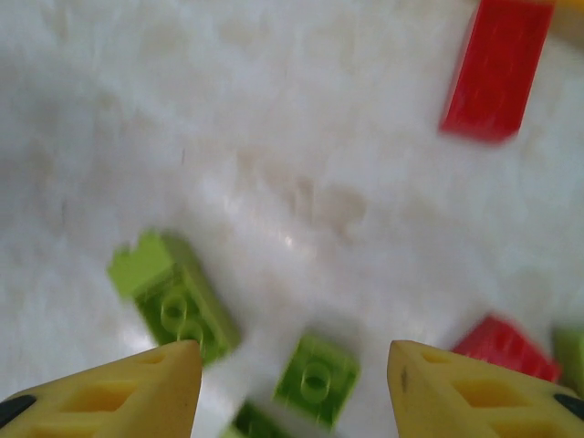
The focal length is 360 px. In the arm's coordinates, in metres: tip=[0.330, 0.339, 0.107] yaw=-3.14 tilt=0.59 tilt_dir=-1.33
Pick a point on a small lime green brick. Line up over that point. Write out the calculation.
Small lime green brick: pixel (317, 379)
Going straight down, the gripper lands at: (321, 312)
Offset right in the picture: about 0.000 m
Offset up in the picture: about -0.027 m
Picture right, in the arm's axes = (cos(yaw), sin(yaw)) = (cos(-3.14), sin(-3.14)) = (-1.000, -0.002)
Picture up, in the arm's axes = (-sin(yaw), cos(yaw)) = (0.002, -1.000)
Move = offset right * picture right + offset up * picture up = 0.000 * (-1.000, -0.002) + (-0.027) * (0.002, -1.000) = (0.000, 0.027) m
Target = tip + move = (0.330, 0.339) + (0.000, 0.027) = (0.330, 0.366) m
Distance to move = sqrt(0.000^2 + 0.027^2) = 0.027 m
Lined up already (within 0.02 m)? 0.027 >= 0.02, so no
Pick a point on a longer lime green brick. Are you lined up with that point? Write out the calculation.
Longer lime green brick: pixel (178, 301)
Going straight down, the gripper lands at: (321, 312)
Offset right in the picture: about -0.068 m
Offset up in the picture: about 0.007 m
Picture right, in the arm's axes = (cos(yaw), sin(yaw)) = (cos(-3.14), sin(-3.14)) = (-1.000, -0.002)
Picture up, in the arm's axes = (-sin(yaw), cos(yaw)) = (0.002, -1.000)
Move = offset right * picture right + offset up * picture up = -0.068 * (-1.000, -0.002) + 0.007 * (0.002, -1.000) = (0.068, -0.007) m
Target = tip + move = (0.330, 0.339) + (0.068, -0.007) = (0.398, 0.332) m
Distance to move = sqrt(0.068^2 + (-0.007)^2) = 0.068 m
Lined up (within 0.02 m)? 0.068 >= 0.02, so no
